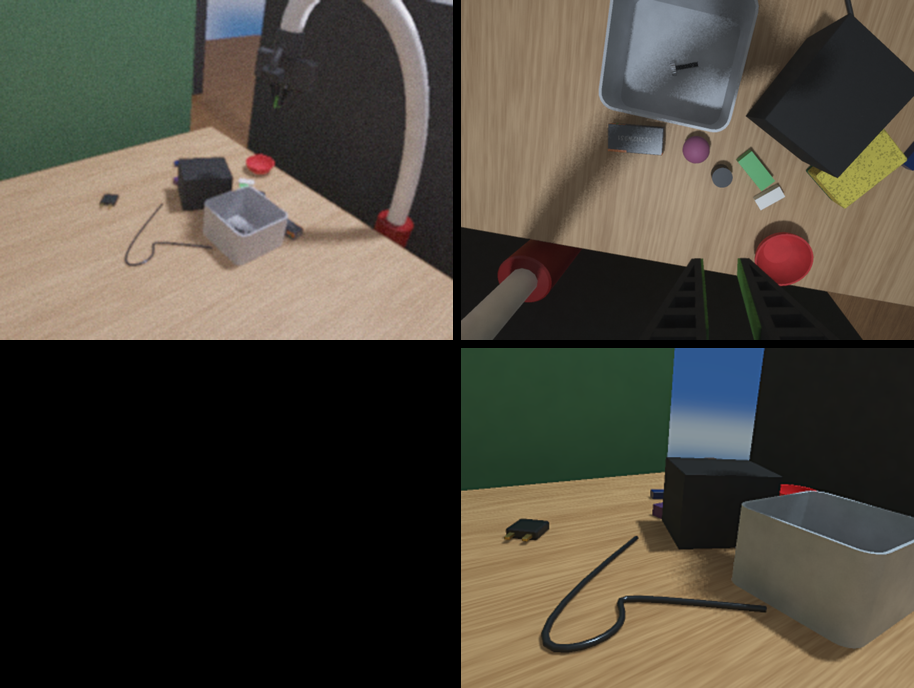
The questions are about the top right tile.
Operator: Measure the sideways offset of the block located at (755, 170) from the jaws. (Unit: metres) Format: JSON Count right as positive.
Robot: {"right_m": 0.086}
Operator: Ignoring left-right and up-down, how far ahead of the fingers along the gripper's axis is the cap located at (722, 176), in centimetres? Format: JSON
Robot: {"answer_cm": 28.0}
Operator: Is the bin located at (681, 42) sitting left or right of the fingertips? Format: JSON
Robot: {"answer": "left"}
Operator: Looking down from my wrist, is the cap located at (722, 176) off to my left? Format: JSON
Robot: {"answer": false}
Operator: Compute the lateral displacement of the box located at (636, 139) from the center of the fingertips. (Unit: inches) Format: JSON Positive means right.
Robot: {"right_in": -3.5}
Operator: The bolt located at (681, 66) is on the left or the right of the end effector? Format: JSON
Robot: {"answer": "left"}
